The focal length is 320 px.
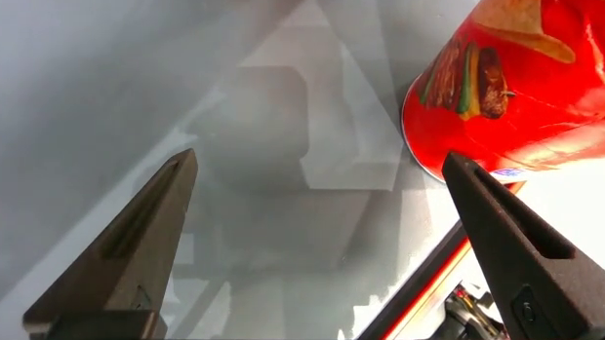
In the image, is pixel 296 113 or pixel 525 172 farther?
pixel 296 113

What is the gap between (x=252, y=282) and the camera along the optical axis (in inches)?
6.09

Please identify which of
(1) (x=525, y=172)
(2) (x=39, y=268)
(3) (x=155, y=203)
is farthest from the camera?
(2) (x=39, y=268)

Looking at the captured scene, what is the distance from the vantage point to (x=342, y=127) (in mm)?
166

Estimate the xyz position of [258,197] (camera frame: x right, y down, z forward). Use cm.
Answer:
(-2.2, 1.4, 16.0)

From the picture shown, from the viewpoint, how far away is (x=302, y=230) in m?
0.159

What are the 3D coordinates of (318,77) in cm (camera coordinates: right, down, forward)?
(0.8, -4.9, 16.8)

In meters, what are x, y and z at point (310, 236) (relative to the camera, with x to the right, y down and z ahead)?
(0.004, 0.033, 0.158)

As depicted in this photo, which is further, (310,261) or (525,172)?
(310,261)

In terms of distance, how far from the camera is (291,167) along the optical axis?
0.532ft

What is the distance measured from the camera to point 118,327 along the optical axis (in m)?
0.061

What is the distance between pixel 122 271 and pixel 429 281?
0.417 ft

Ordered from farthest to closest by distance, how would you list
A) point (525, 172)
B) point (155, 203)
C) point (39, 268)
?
point (39, 268), point (525, 172), point (155, 203)

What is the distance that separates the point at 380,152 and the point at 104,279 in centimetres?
13.1

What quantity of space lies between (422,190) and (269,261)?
85mm

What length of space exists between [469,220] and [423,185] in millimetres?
56

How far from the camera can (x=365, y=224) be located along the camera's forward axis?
0.160 meters

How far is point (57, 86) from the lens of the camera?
16.4 cm

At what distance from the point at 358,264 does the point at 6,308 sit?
171 millimetres

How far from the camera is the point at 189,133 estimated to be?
16.3 centimetres

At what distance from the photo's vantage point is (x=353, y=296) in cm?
15.6

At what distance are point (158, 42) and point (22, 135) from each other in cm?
8.4
